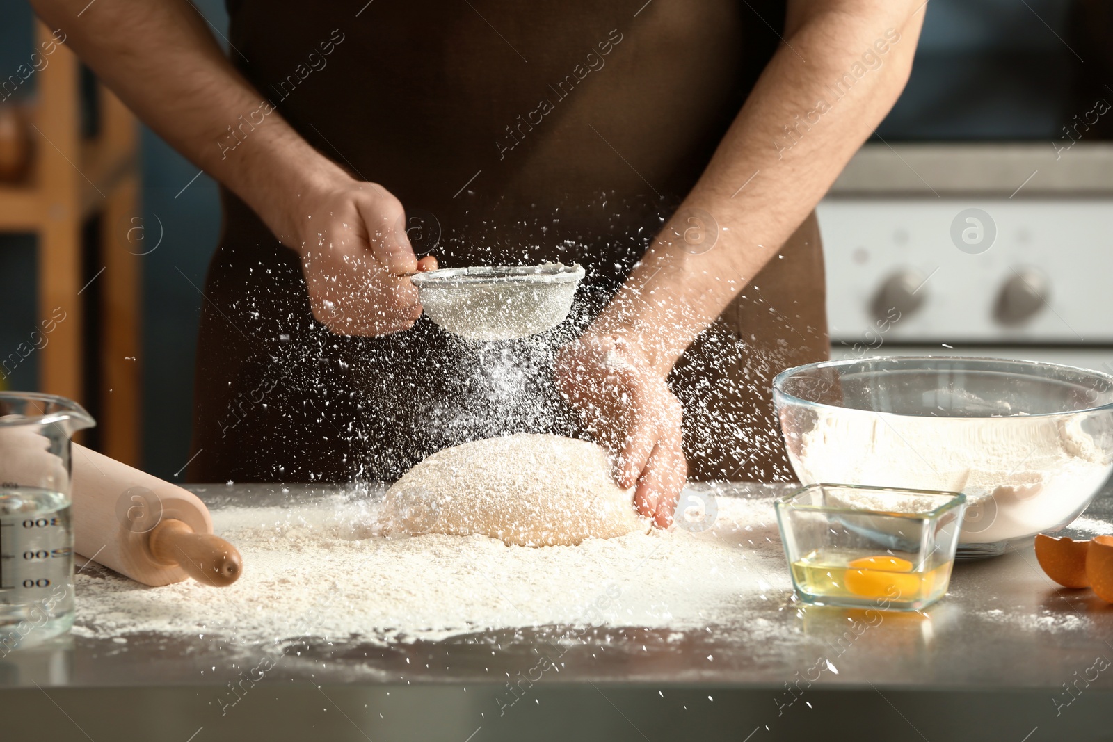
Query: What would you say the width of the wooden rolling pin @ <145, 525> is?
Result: 66 mm
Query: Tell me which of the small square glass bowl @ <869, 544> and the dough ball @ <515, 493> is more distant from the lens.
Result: The dough ball
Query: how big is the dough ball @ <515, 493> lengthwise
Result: 178 mm
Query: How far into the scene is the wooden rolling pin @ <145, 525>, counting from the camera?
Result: 1031 mm
